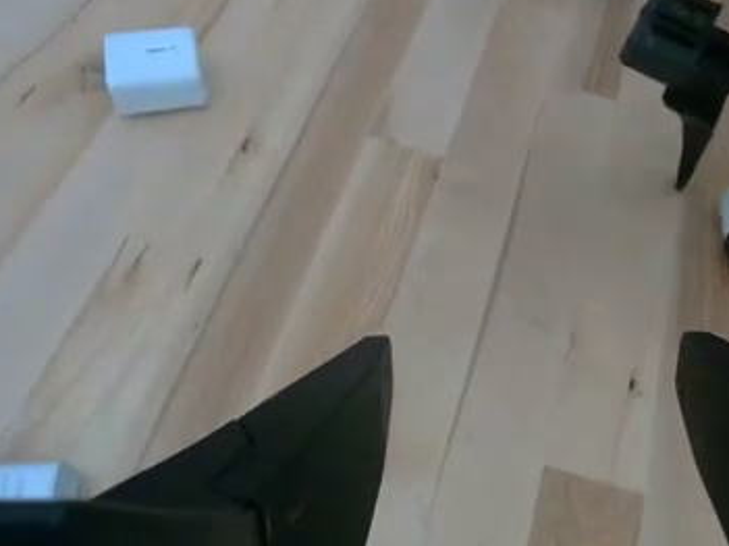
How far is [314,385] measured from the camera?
3.43 inches

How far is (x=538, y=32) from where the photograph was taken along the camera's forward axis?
1.373 feet

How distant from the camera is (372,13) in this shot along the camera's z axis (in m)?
0.423

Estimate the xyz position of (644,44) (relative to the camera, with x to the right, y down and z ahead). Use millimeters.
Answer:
(125, -103, 281)

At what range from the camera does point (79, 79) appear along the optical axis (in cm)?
39.5

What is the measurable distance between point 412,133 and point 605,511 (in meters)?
0.220

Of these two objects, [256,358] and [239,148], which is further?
[239,148]

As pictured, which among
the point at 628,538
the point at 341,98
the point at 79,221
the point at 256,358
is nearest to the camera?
the point at 628,538

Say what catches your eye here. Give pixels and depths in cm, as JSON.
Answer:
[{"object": "white cube", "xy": [154, 69], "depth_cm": 36.3}]

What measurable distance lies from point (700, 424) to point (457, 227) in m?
0.262

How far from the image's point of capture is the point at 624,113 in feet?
1.269

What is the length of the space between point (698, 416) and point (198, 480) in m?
0.068

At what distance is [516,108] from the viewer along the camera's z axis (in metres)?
0.388

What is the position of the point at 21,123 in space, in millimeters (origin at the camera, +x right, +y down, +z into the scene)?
(-175, -78, 380)

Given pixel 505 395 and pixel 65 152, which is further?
pixel 65 152

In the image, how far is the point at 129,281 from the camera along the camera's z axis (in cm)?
33.7

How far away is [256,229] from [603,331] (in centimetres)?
18.0

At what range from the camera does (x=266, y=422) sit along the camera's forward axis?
77 millimetres
